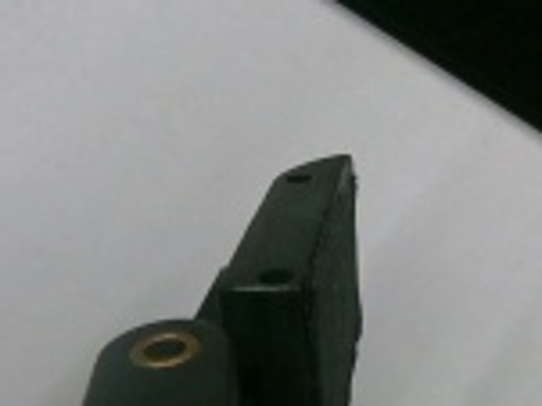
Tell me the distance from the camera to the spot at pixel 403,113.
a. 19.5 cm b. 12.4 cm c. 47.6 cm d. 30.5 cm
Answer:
a
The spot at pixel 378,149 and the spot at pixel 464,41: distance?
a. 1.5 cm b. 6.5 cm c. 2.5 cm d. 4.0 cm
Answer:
d
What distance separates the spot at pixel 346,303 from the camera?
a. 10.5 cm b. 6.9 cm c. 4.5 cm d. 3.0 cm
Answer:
a
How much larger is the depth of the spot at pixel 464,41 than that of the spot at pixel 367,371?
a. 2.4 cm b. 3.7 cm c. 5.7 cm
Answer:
b
